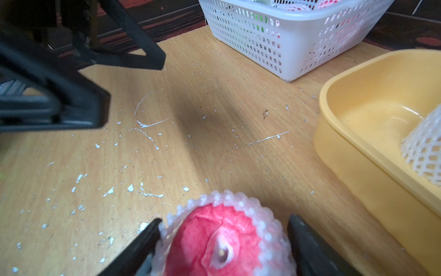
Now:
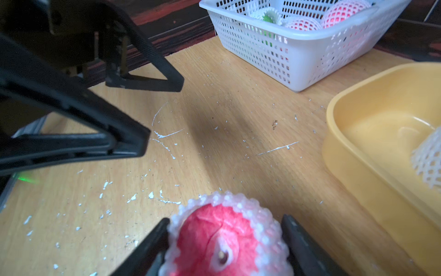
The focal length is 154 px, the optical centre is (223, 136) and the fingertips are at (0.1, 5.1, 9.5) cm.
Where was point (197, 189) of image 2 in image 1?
[182, 181]
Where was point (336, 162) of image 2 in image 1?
[328, 150]
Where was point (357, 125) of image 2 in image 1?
[349, 114]
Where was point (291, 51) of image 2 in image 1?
[283, 35]
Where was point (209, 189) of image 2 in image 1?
[195, 180]
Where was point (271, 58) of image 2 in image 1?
[262, 46]
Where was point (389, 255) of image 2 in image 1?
[382, 245]
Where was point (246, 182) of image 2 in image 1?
[235, 173]
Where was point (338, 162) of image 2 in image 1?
[330, 149]
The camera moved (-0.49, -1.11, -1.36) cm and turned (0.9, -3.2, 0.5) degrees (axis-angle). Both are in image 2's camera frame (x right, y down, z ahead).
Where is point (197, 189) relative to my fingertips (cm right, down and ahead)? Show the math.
Match in image 1: (182, 181)
Lens distortion: small
With the camera's turn undone = (182, 181) rotated by (-0.9, 3.2, -0.5) degrees = (191, 183)
Disparity in x = 191 - 197 = -6 px, too small to triangulate
Estimated depth ≈ 19.7 cm
Right of the camera ≈ -3.3 cm
Down from the camera ≈ 6.3 cm
Offset = (right, down, depth) - fingertips = (-3.3, 6.3, 19.7) - (0.1, 5.1, 9.5) = (-3.4, 1.2, 10.2) cm
If I closed now, would that point be between the fingertips? no
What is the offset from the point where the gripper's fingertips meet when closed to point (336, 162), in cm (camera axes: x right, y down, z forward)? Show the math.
Match in image 1: (328, 150)
Lens distortion: small, but non-square pixels can throw off triangulation
Estimated depth ≈ 15.3 cm
Right of the camera ≈ 11.2 cm
Down from the camera ≈ 2.4 cm
Offset = (right, down, depth) - fingertips = (11.2, 2.4, 15.3) - (0.1, 5.1, 9.5) = (11.1, -2.7, 5.8) cm
If I closed now, would that point be between the fingertips? no
